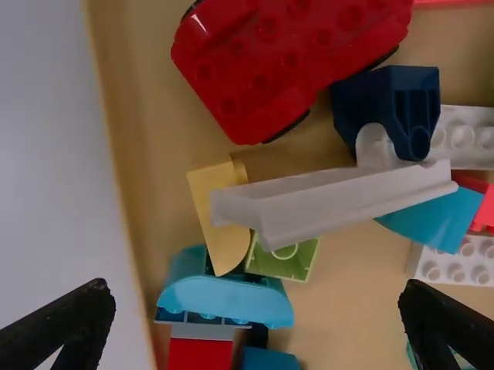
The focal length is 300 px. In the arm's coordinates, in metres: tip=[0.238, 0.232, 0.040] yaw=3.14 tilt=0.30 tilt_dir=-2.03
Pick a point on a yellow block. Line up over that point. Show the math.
Yellow block: at (227, 242)
Going straight down, the gripper lands at: (242, 251)
Offset right in the image ≈ -0.007 m
Offset up in the image ≈ 0.004 m
Image right, in the arm's axes = (cos(yaw), sin(yaw)) = (cos(3.14), sin(3.14)) = (-1.000, 0.002)
Image up, in the arm's axes = (-sin(yaw), cos(yaw)) = (-0.002, -1.000)
Move = offset right * image right + offset up * image up = -0.007 * (-1.000, 0.002) + 0.004 * (-0.002, -1.000) = (0.007, -0.004) m
Target = tip + move = (0.238, 0.232) + (0.007, -0.004) = (0.245, 0.228) m
Length of the move = sqrt(0.007^2 + (-0.004)^2) = 0.008 m
Lined up already (within 0.02 m)? 0.008 < 0.02, so yes
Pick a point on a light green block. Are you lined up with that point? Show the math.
Light green block: at (290, 264)
Going straight down, the gripper lands at: (242, 251)
Offset right in the image ≈ 0.024 m
Offset up in the image ≈ -0.013 m
Image right, in the arm's axes = (cos(yaw), sin(yaw)) = (cos(3.14), sin(3.14)) = (-1.000, 0.002)
Image up, in the arm's axes = (-sin(yaw), cos(yaw)) = (-0.002, -1.000)
Move = offset right * image right + offset up * image up = 0.024 * (-1.000, 0.002) + (-0.013) * (-0.002, -1.000) = (-0.024, 0.013) m
Target = tip + move = (0.238, 0.232) + (-0.024, 0.013) = (0.214, 0.245) m
Length of the move = sqrt((-0.024)^2 + 0.013^2) = 0.027 m
Lined up (within 0.02 m)? 0.027 >= 0.02, so no
